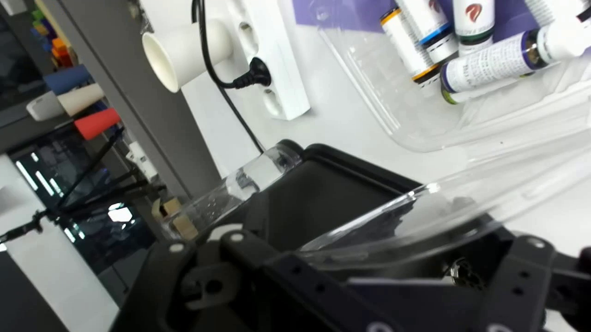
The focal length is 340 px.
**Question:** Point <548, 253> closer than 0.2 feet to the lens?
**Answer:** no

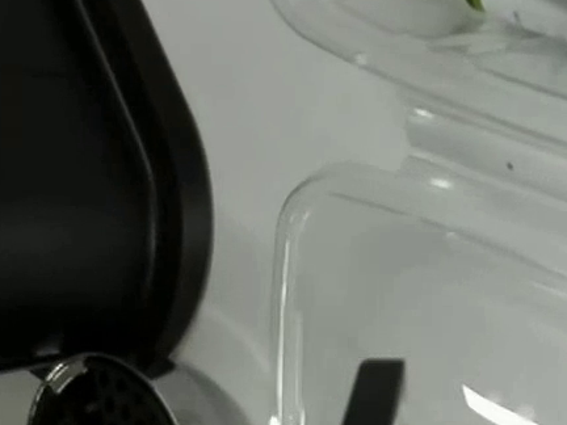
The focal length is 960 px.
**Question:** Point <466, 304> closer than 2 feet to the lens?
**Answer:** yes

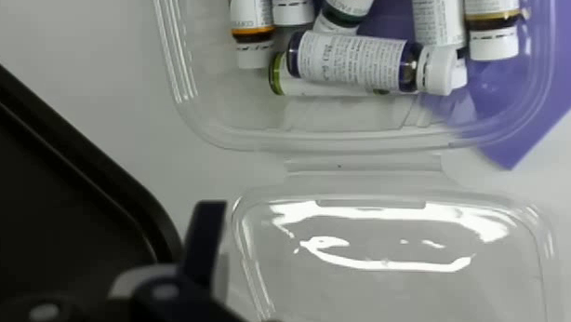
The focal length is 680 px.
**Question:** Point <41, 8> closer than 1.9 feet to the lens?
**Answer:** yes

